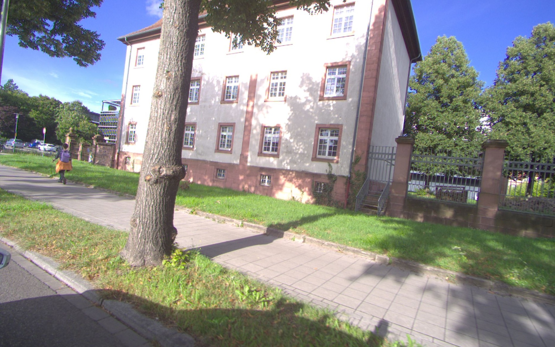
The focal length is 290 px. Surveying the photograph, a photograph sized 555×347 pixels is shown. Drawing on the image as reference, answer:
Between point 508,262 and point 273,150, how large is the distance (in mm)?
16190

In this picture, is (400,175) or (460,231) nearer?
(460,231)

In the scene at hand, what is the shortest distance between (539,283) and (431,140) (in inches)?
969

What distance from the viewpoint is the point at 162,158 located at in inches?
140

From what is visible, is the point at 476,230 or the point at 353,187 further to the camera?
the point at 353,187

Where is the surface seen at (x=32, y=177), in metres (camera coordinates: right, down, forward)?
(-11.25, -0.17, 13.02)

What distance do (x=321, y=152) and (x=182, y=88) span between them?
45.3 ft

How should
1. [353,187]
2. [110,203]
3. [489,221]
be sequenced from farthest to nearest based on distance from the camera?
[353,187] > [489,221] > [110,203]

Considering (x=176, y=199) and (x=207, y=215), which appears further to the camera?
(x=207, y=215)

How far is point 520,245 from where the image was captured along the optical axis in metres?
7.79

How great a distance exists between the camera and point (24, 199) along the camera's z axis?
25.5 ft

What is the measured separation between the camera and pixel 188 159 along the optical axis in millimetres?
21358

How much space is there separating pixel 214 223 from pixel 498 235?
9.02 meters

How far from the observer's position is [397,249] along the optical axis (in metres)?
5.85

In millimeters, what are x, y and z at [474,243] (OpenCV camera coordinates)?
(5053, 1539, 7362)

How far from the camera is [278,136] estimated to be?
1756cm

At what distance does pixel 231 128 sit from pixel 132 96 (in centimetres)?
1244

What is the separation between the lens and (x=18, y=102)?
7739cm

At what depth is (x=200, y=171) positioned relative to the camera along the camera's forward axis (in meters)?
20.7

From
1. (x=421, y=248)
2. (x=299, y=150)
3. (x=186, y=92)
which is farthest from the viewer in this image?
(x=299, y=150)

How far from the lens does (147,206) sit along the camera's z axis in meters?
3.52

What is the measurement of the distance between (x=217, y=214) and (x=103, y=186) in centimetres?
624

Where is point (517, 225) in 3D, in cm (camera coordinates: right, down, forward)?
(942, 167, 1125)
